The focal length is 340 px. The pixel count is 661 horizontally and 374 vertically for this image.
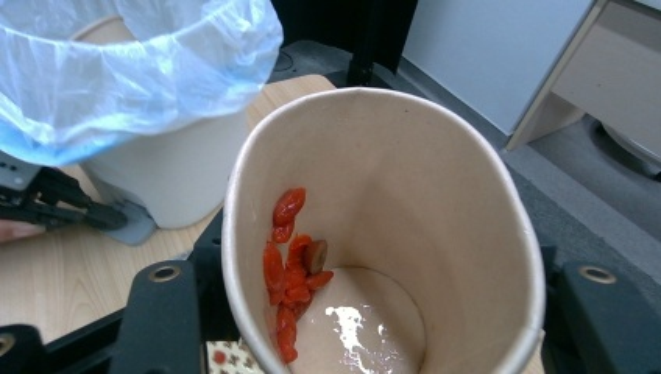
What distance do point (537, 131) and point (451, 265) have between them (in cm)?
176.1

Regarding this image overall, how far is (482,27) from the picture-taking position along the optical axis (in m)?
1.438

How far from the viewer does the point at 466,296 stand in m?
0.094

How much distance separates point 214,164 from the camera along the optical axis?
391 millimetres

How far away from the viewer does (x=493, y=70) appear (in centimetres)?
147.3

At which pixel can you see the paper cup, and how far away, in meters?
(435, 234), 0.114 meters

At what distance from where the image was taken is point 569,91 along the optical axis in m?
1.264

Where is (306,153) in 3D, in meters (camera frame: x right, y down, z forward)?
(-0.007, -0.011, 0.108)

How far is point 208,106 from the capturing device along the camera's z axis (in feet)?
0.957

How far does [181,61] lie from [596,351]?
289 mm

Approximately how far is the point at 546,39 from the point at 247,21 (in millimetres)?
1353

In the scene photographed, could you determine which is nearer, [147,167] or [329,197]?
[329,197]

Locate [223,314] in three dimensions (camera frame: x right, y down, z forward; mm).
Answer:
(-24, 29, 76)

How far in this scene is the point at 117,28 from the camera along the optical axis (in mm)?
274

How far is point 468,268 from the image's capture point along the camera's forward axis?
0.310 feet

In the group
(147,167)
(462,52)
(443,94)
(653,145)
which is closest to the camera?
(147,167)

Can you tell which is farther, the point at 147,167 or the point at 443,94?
the point at 443,94

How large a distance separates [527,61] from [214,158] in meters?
1.405
